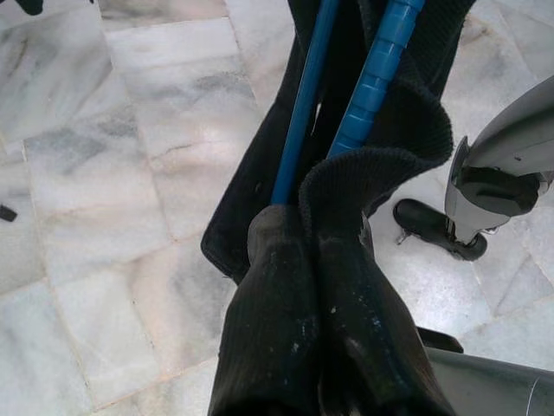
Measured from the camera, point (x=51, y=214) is 0.742 metres away.
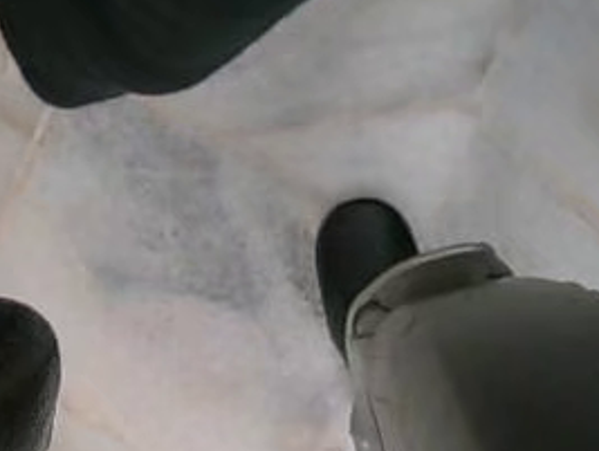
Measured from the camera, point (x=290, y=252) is 0.602 metres away.
